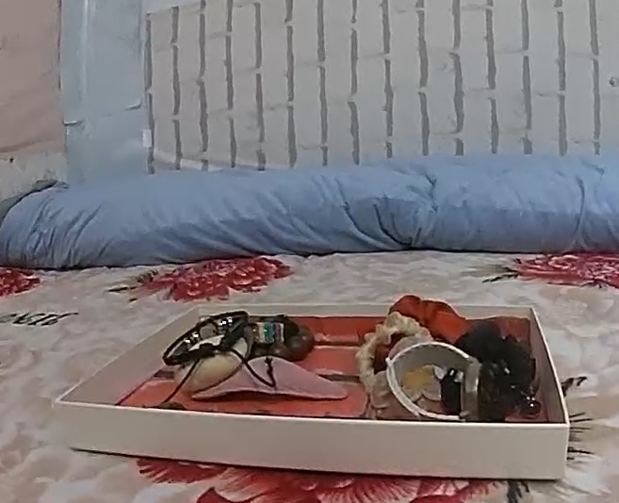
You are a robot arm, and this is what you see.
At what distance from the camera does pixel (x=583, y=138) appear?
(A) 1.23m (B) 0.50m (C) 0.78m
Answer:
A
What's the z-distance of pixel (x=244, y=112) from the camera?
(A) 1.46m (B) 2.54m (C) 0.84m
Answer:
A
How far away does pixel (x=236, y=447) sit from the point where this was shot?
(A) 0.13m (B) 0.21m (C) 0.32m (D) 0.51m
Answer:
C
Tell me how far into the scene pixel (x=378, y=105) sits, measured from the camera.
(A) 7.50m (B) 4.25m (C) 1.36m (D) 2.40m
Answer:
C
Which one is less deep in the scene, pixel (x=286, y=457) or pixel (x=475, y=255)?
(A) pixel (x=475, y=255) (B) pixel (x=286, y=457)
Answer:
B
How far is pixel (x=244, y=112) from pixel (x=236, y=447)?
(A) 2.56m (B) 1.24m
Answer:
B
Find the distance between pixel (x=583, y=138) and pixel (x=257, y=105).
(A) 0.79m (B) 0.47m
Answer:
A
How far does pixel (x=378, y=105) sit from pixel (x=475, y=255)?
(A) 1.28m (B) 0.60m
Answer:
B
